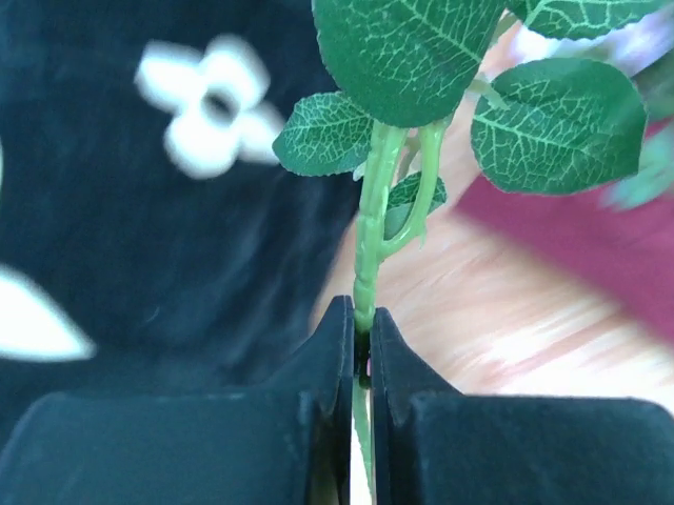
How far off is the surface at <105, 241> from whoever took this picture? No need to be exact.
Answer: 28 cm
Any idea how far the surface at <627, 51> is from the surface at <177, 105>? No need to be exact.
Answer: 48 cm
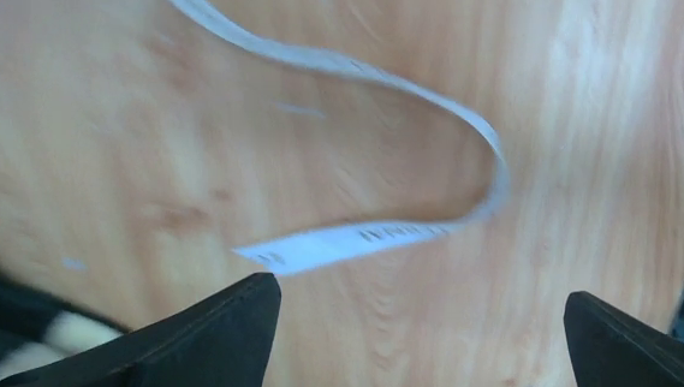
How far off is the surface at <652, 248> from whoever took this picture? No need to be exact.
Answer: 26 cm
Any idea how far the surface at <561, 230> is from the surface at <652, 248>? No need to be exact.
Answer: 5 cm
